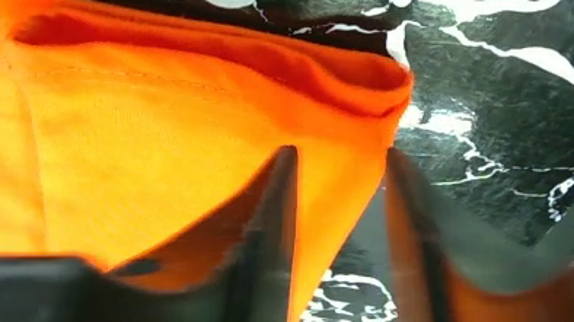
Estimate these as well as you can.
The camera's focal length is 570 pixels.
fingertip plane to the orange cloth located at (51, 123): 1.8 cm
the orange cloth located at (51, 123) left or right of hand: left
